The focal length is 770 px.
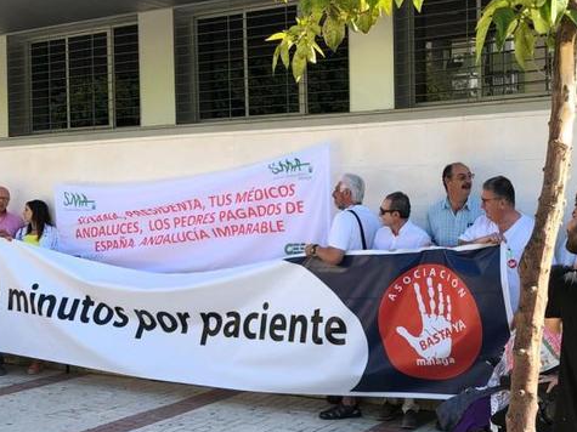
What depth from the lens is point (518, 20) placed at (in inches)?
70.8

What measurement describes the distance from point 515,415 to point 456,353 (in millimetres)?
3444

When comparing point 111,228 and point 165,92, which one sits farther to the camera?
point 165,92

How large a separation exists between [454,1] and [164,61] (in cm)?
469

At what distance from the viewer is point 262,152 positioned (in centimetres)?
713

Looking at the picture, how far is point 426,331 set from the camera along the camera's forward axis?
5.56 metres

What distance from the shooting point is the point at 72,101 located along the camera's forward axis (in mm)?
13481

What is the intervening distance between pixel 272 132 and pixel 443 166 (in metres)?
1.70

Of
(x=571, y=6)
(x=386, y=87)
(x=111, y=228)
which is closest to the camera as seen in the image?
(x=571, y=6)

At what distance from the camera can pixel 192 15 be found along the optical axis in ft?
39.2

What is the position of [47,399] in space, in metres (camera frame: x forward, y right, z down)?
(7.18, -2.14, 1.65)

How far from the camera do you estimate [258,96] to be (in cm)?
1148

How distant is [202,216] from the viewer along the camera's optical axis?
7.16m

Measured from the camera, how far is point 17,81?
1410 cm

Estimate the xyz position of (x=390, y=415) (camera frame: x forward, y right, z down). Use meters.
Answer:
(5.98, 0.80, 1.57)

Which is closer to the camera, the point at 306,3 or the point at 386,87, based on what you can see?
the point at 306,3

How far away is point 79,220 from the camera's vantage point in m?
8.09

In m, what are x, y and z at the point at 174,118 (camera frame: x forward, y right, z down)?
(11.86, -1.70, -1.47)

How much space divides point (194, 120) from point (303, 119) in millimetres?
1942

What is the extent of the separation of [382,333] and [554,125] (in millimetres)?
3960

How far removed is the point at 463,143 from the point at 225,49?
641 cm

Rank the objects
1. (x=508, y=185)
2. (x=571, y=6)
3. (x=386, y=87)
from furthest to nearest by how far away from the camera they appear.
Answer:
(x=386, y=87) > (x=508, y=185) > (x=571, y=6)

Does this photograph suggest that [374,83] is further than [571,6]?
Yes
